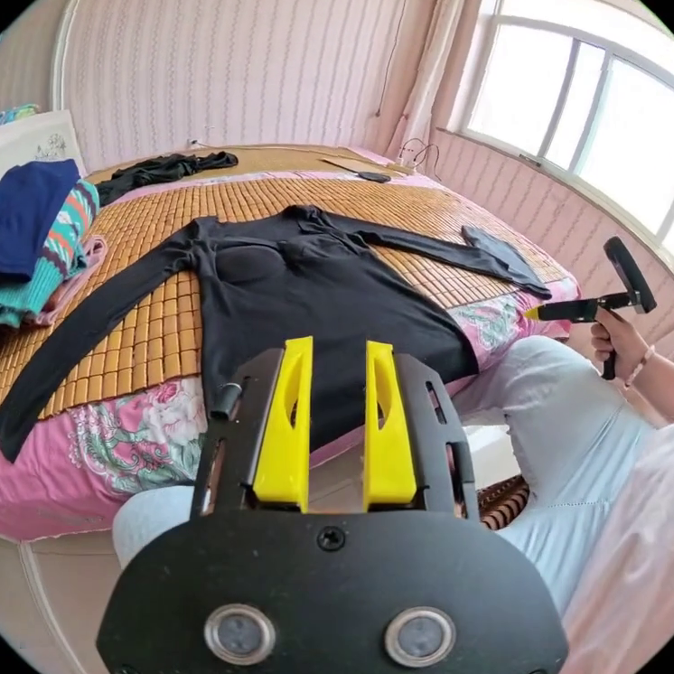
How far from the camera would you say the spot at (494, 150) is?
Estimated at 156.6 cm.
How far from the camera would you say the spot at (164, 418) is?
Estimated at 29.7 cm.
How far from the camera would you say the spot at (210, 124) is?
Estimated at 152.7 cm.
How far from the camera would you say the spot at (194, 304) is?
Estimated at 43.4 cm.
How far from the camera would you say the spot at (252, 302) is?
Estimated at 45.6 cm.
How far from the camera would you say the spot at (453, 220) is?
Estimated at 101.6 cm.
